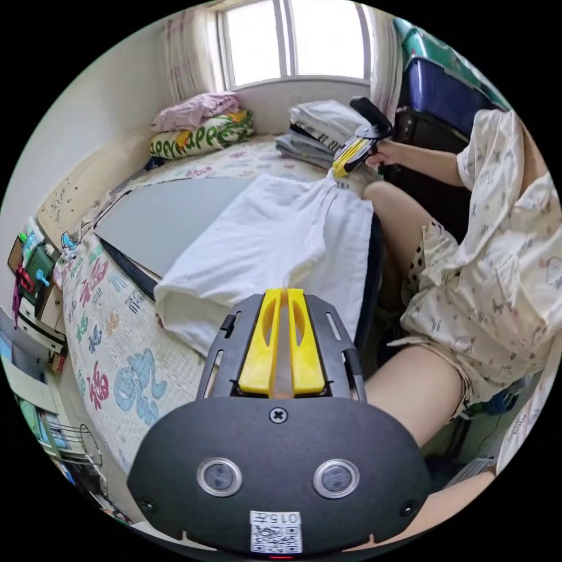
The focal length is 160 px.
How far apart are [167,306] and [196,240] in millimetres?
212

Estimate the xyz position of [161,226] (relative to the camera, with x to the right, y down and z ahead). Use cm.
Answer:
(-53.0, -26.1, 56.8)

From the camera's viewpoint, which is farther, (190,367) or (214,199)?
(214,199)

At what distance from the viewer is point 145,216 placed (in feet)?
2.146

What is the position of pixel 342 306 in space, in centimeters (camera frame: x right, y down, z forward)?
(13.1, 4.4, 35.0)

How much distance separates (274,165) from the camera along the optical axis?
2.719 ft

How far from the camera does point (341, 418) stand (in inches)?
1.75

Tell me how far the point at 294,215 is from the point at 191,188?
66.8 centimetres

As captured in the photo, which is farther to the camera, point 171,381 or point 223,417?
point 171,381

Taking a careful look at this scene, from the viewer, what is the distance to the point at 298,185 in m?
0.569

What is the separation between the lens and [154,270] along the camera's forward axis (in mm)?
442

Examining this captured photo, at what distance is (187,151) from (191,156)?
82 mm

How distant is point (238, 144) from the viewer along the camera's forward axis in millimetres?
1414

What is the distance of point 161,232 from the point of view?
0.543m

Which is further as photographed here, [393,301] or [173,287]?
[393,301]

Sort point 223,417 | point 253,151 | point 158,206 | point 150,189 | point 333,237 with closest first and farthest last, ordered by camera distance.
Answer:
1. point 223,417
2. point 333,237
3. point 158,206
4. point 150,189
5. point 253,151

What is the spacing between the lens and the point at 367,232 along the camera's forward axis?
18.87 inches

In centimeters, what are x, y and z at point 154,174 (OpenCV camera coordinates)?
(-151.4, -131.4, 128.1)

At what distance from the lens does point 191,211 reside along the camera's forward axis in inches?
23.31

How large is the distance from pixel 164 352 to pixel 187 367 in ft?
0.275

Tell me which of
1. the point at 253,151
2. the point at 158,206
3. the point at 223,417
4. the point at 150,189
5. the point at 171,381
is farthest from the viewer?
the point at 253,151

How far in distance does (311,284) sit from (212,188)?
2.304 feet

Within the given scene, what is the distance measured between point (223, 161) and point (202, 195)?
63.6 centimetres
